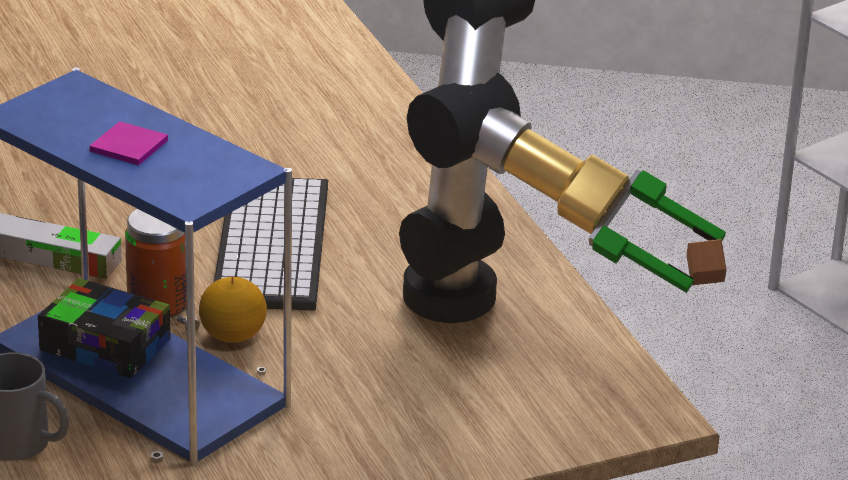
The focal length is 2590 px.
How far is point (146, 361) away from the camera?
306.6 cm

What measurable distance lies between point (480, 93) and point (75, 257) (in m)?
0.627

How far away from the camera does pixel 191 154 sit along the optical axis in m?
2.883

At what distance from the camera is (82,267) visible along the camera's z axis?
3186 mm

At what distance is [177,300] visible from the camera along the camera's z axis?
317.0cm

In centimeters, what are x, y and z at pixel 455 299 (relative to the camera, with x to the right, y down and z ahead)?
(3.9, 7.3, 317.0)

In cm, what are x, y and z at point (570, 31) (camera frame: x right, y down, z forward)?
(30.3, -43.1, 534.9)

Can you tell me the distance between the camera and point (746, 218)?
4895mm

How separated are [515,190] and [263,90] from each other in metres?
1.343

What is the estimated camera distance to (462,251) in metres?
3.140

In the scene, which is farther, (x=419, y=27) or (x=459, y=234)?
(x=419, y=27)

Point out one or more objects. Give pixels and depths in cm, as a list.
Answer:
- jar (155, 260): 312.9 cm
- box (104, 327): 303.8 cm

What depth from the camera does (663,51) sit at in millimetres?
5346

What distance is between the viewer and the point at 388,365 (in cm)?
310.6

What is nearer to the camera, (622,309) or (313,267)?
(313,267)

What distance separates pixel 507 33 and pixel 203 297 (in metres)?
2.352

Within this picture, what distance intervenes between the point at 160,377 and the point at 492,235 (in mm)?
447

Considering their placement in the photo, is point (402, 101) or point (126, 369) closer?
point (126, 369)
